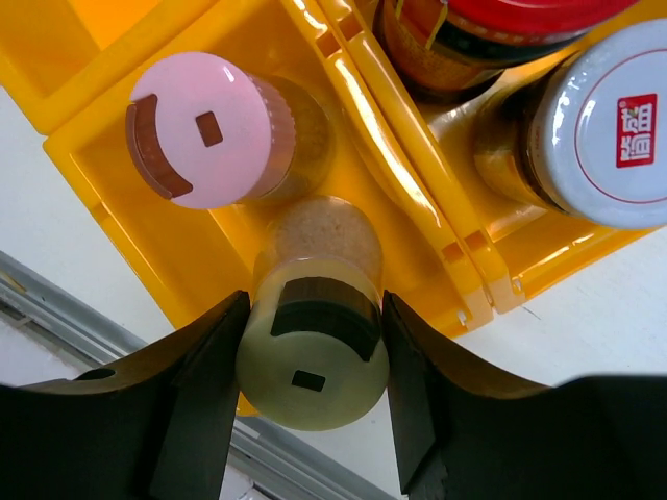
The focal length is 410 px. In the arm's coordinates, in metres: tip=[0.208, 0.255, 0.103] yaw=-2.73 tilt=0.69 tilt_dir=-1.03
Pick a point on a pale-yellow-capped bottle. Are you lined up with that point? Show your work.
Pale-yellow-capped bottle: at (312, 364)
Going straight down, the gripper lands at: (316, 301)
Error right in the picture ≈ 0.004 m
Error up in the picture ≈ -0.005 m
Picture right, in the arm's axes = (cos(yaw), sin(yaw)) = (cos(-2.73), sin(-2.73)) = (-0.916, -0.400)
Picture up, in the arm's axes = (-sin(yaw), cos(yaw)) = (0.400, -0.916)
Move = error right * picture right + error up * picture up = 0.004 * (-0.916, -0.400) + (-0.005) * (0.400, -0.916) = (-0.006, 0.003) m
New position = tip + move = (0.208, 0.255) + (-0.006, 0.003) = (0.202, 0.258) m
Distance to move = sqrt((-0.006)^2 + 0.003^2) = 0.007 m
Lined up (within 0.02 m)? 0.007 < 0.02, so yes
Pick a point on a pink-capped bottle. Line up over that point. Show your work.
Pink-capped bottle: at (208, 129)
Going straight down, the gripper lands at: (316, 301)
Error right in the picture ≈ -0.030 m
Error up in the picture ≈ 0.059 m
Picture right, in the arm's axes = (cos(yaw), sin(yaw)) = (cos(-2.73), sin(-2.73)) = (-0.916, -0.400)
Picture up, in the arm's axes = (-sin(yaw), cos(yaw)) = (0.400, -0.916)
Move = error right * picture right + error up * picture up = -0.030 * (-0.916, -0.400) + 0.059 * (0.400, -0.916) = (0.051, -0.042) m
New position = tip + move = (0.208, 0.255) + (0.051, -0.042) = (0.259, 0.213) m
Distance to move = sqrt(0.051^2 + (-0.042)^2) = 0.066 m
Already lined up (within 0.02 m)? 0.066 >= 0.02, so no
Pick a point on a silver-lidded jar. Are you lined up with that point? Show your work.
Silver-lidded jar: at (616, 125)
Going straight down, the gripper lands at: (316, 301)
Error right in the picture ≈ 0.091 m
Error up in the picture ≈ 0.062 m
Picture right, in the arm's axes = (cos(yaw), sin(yaw)) = (cos(-2.73), sin(-2.73)) = (-0.916, -0.400)
Picture up, in the arm's axes = (-sin(yaw), cos(yaw)) = (0.400, -0.916)
Move = error right * picture right + error up * picture up = 0.091 * (-0.916, -0.400) + 0.062 * (0.400, -0.916) = (-0.059, -0.093) m
New position = tip + move = (0.208, 0.255) + (-0.059, -0.093) = (0.149, 0.162) m
Distance to move = sqrt((-0.059)^2 + (-0.093)^2) = 0.110 m
Lined up (within 0.02 m)? 0.110 >= 0.02, so no
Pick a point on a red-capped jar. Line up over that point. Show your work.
Red-capped jar: at (521, 22)
Going straight down, the gripper lands at: (316, 301)
Error right in the picture ≈ 0.049 m
Error up in the picture ≈ 0.078 m
Picture right, in the arm's axes = (cos(yaw), sin(yaw)) = (cos(-2.73), sin(-2.73)) = (-0.916, -0.400)
Picture up, in the arm's axes = (-sin(yaw), cos(yaw)) = (0.400, -0.916)
Move = error right * picture right + error up * picture up = 0.049 * (-0.916, -0.400) + 0.078 * (0.400, -0.916) = (-0.014, -0.091) m
New position = tip + move = (0.208, 0.255) + (-0.014, -0.091) = (0.194, 0.164) m
Distance to move = sqrt((-0.014)^2 + (-0.091)^2) = 0.092 m
Already lined up (within 0.02 m)? 0.092 >= 0.02, so no
